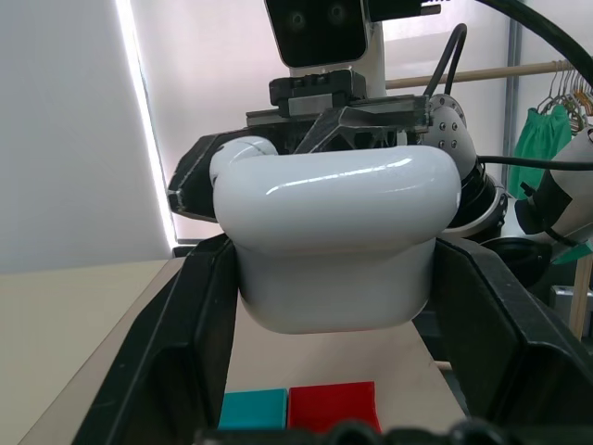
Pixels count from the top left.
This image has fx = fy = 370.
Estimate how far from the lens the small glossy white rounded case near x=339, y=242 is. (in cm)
Roughly 7.7 centimetres from the viewpoint.

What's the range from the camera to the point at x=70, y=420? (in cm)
I'd estimate 33.5 centimetres.

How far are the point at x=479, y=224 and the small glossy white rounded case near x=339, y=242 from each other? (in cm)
Looks like 24.7 centimetres.

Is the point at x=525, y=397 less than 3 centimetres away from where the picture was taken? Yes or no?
no

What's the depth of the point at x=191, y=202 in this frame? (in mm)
Depth: 96 millimetres.

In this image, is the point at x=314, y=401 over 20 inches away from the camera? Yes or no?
no

